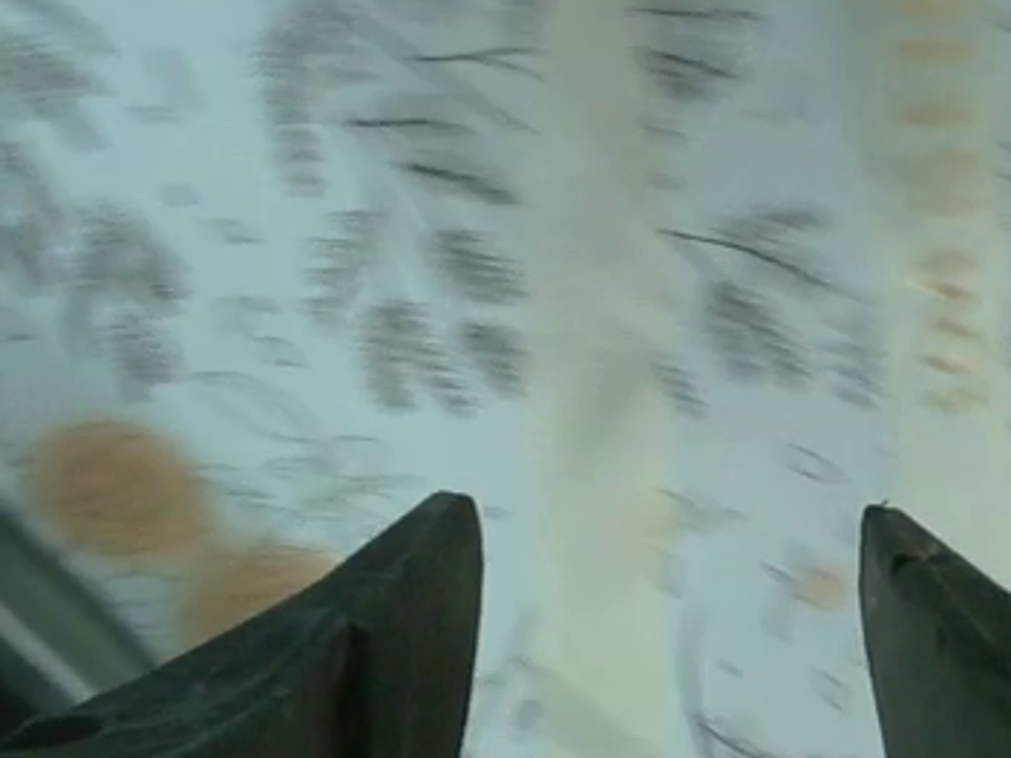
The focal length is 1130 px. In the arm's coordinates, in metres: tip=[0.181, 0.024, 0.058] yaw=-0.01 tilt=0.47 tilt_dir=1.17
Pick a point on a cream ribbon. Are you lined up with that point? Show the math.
Cream ribbon: pixel (606, 298)
Where the gripper would land: (612, 364)
Offset right in the image ≈ 0.000 m
Offset up in the image ≈ 0.013 m
Image right, in the arm's axes = (cos(yaw), sin(yaw)) = (cos(-0.01), sin(-0.01)) = (1.000, -0.010)
Image up, in the arm's axes = (-sin(yaw), cos(yaw)) = (0.010, 1.000)
Move = offset right × image right + offset up × image up = 0.000 × (1.000, -0.010) + 0.013 × (0.010, 1.000) = (0.000, 0.013) m
New position = tip + move = (0.181, 0.024) + (0.000, 0.013) = (0.181, 0.037) m
Distance to move = √(0.000² + 0.013²) = 0.013 m
Lined up (within 0.02 m)? 0.013 < 0.02, so yes
